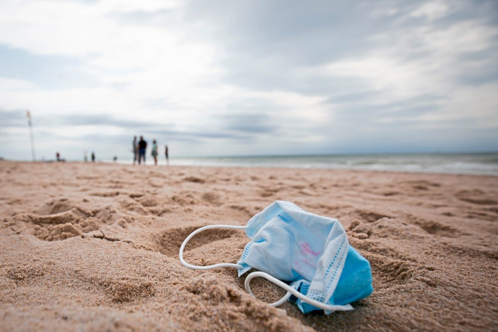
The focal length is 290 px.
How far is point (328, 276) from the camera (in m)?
0.287
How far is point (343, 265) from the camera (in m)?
0.291
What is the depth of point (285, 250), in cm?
34.0
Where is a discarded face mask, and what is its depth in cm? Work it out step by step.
Position in the image: (300, 259)
Opposite edges: (201, 227), (370, 284)
Span in the image = √((370 - 201)² + (284 - 227)²) = 178 px
Physical span ≈ 20.0 cm
Distance from the camera = focal length · physical span / span in the image = 290 · 20.0 / 178 = 32.6 cm
